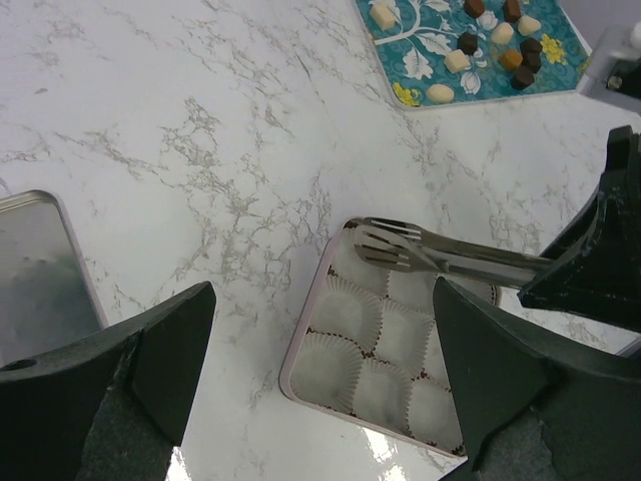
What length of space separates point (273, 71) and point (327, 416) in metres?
0.405

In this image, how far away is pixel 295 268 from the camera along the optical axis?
41.6 centimetres

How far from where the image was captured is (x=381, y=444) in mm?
379

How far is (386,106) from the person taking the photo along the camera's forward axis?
1.693 feet

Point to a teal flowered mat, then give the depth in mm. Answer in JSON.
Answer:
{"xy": [426, 25], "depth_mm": 578}

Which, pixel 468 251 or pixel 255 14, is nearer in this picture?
pixel 468 251

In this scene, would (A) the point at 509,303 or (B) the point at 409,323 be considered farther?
(A) the point at 509,303

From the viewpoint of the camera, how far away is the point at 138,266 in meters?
0.379

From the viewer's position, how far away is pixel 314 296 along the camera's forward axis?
0.371m

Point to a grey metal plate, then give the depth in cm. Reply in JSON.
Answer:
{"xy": [40, 271], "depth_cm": 35.8}

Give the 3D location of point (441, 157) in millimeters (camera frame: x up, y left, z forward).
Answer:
(109, -149, 510)

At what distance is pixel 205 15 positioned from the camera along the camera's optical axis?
49.6cm

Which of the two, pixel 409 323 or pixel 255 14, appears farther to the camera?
pixel 255 14

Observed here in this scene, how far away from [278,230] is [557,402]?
36.9 cm

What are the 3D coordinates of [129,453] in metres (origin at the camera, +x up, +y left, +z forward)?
(-0.046, 0.043, 0.085)

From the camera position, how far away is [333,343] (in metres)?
0.374

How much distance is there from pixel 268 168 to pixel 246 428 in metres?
0.269

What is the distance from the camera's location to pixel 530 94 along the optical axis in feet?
1.923

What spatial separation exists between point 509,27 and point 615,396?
2.255ft
